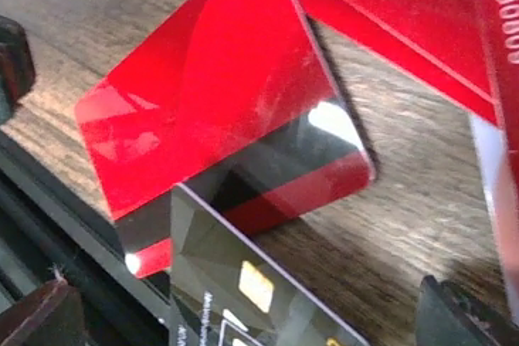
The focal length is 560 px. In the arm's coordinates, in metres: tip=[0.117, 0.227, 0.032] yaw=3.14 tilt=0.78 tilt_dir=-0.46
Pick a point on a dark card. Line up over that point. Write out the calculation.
Dark card: at (254, 338)
Spot straight below the gripper: (323, 275)
Gap right in the picture ≈ -0.018 m
Gap up in the picture ≈ -0.020 m
Picture right, in the arm's axes = (cos(yaw), sin(yaw)) = (cos(3.14), sin(3.14)) = (-1.000, 0.002)
Picture up, in the arm's axes = (-sin(yaw), cos(yaw)) = (-0.002, -1.000)
Move = gap right × picture right + gap up × picture up = -0.018 × (-1.000, 0.002) + (-0.020) × (-0.002, -1.000) = (0.018, 0.020) m
Target = tip + move = (0.117, 0.227) + (0.018, 0.020) = (0.135, 0.247) m
Distance to move = √(0.018² + 0.020²) = 0.027 m
Lined up already (within 0.02 m)? 0.027 ≥ 0.02, so no
